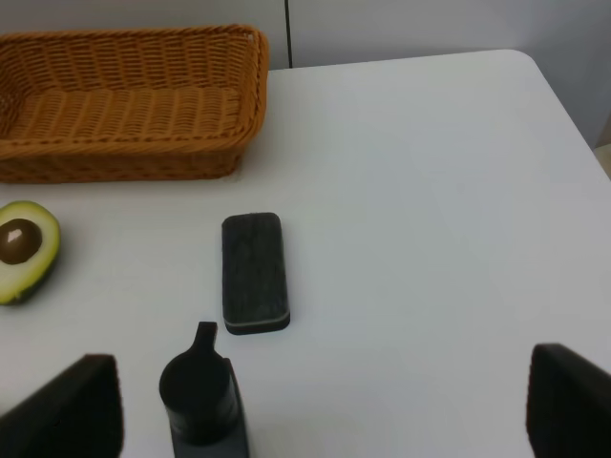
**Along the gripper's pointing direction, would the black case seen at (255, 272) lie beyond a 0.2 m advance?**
yep

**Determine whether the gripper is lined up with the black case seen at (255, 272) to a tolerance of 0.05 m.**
nope

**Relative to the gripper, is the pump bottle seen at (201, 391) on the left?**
yep

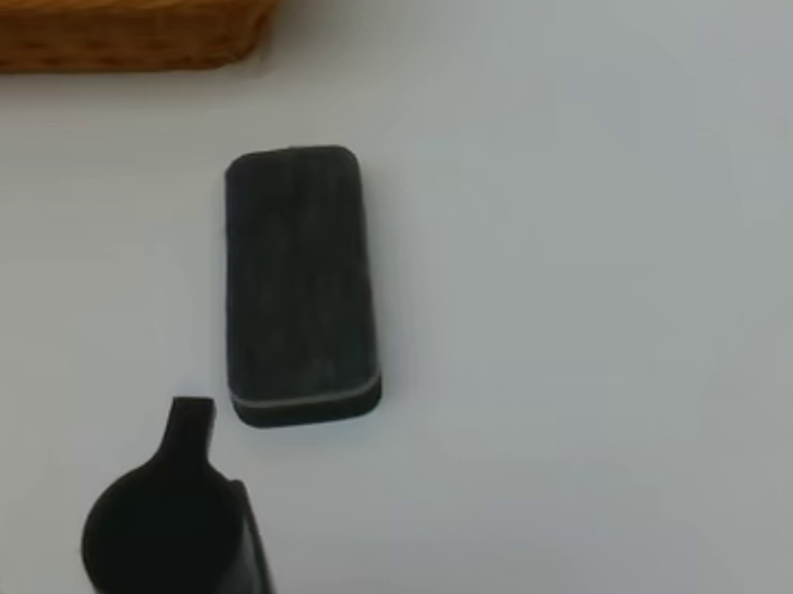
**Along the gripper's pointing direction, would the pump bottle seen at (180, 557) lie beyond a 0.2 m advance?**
nope

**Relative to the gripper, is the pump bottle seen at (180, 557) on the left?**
yep

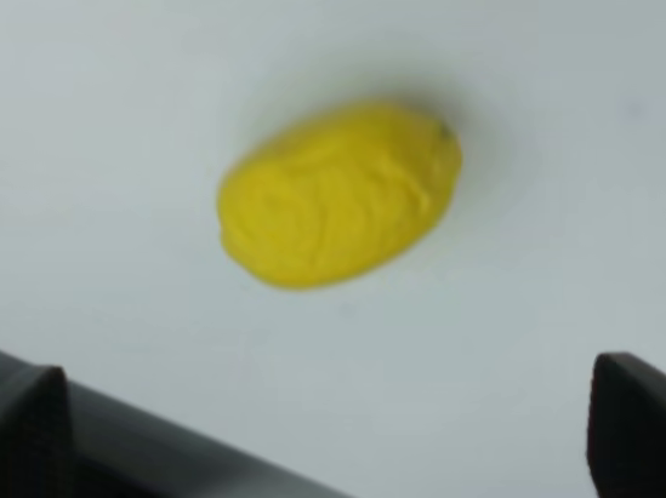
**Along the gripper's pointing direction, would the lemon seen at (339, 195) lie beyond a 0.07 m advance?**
yep

